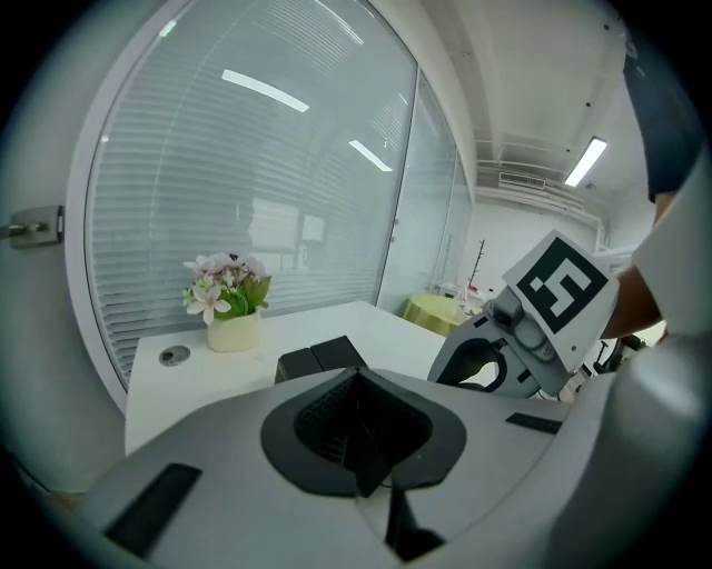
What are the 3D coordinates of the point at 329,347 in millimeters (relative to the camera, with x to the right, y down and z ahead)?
(-39, 92, 248)

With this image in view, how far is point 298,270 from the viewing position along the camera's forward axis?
1.771ft

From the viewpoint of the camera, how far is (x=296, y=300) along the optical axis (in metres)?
0.566

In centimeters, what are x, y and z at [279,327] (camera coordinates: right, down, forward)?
(-21.1, 11.2, 44.2)

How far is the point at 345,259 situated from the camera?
2.255ft

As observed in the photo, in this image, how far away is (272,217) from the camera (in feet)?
1.382

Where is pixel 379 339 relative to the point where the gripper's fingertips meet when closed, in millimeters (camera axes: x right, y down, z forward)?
(66, 104, 378)

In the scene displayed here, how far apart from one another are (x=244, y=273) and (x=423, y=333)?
58.0 centimetres

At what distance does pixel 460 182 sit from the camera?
176.2 cm

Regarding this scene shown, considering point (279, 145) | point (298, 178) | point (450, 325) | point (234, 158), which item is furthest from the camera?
point (450, 325)

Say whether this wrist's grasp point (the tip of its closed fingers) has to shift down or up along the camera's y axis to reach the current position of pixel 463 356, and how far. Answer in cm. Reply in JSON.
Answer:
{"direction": "down", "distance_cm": 2.2}

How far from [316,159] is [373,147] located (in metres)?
0.311

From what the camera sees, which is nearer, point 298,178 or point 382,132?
point 298,178

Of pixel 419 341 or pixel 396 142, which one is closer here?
pixel 419 341

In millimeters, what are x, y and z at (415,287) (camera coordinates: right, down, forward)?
(521, -1, 1400)

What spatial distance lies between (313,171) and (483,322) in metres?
0.573

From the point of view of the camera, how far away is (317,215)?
1.730ft

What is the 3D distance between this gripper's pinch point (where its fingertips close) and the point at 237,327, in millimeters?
311

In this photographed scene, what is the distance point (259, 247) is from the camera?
0.424 metres

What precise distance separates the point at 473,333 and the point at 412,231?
1.024 m

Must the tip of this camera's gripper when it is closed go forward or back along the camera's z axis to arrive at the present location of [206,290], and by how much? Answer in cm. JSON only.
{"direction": "forward", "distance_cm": 11.8}

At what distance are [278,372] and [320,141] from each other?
0.630 metres

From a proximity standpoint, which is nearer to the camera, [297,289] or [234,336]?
[234,336]

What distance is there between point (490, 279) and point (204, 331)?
4.009 metres

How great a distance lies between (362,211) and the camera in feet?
2.203

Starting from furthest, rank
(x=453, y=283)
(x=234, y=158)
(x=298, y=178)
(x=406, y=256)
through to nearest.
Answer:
(x=453, y=283)
(x=406, y=256)
(x=298, y=178)
(x=234, y=158)

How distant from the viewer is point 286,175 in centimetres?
40.6
